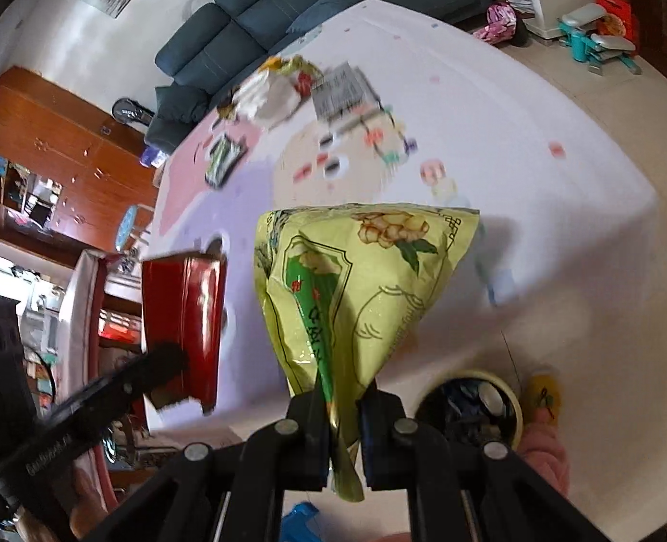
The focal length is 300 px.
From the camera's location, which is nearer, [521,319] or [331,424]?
[331,424]

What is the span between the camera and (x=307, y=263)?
10.2 cm

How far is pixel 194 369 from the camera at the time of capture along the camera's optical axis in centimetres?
14.4

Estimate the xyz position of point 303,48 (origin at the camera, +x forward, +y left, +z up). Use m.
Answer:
(0.459, 0.063, 0.445)

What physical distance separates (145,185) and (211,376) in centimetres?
263.9

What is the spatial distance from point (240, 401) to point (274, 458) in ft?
0.715

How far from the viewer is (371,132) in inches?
10.58

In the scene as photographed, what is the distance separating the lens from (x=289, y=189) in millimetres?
306

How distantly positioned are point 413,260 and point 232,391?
0.238 meters

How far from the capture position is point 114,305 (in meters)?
1.111

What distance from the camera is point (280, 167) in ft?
1.086

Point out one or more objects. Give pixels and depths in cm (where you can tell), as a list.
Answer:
- red wrapper (184, 326): 14.4 cm
- dark blue sofa (266, 25)
- yellow-green snack bag (367, 279): 9.9 cm

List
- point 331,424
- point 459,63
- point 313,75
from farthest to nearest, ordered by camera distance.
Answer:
point 313,75 > point 459,63 > point 331,424

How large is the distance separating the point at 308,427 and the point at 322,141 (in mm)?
296

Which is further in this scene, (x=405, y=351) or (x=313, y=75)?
(x=313, y=75)

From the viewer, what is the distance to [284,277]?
0.107 meters

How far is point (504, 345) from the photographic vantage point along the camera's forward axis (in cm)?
15.3

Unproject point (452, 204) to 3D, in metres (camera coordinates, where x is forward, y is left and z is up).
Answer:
(0.199, -0.086, 0.050)
